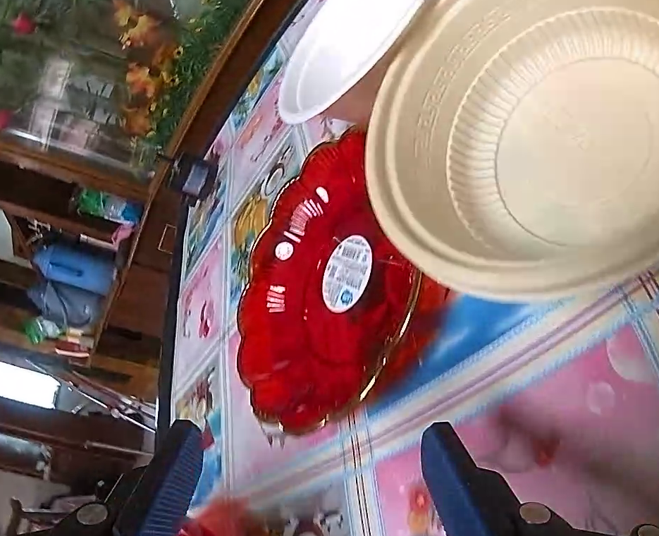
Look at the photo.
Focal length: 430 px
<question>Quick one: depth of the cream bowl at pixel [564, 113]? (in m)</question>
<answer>roughly 0.147 metres</answer>
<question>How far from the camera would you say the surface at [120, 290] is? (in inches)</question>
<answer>roughly 61.1 inches</answer>
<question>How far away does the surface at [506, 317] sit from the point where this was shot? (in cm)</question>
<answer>roughly 14.6 centimetres</answer>
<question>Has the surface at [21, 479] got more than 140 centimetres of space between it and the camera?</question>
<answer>yes</answer>
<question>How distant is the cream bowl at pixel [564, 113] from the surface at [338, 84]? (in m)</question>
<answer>roughly 0.146 metres</answer>
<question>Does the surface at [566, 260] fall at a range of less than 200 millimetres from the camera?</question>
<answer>yes</answer>
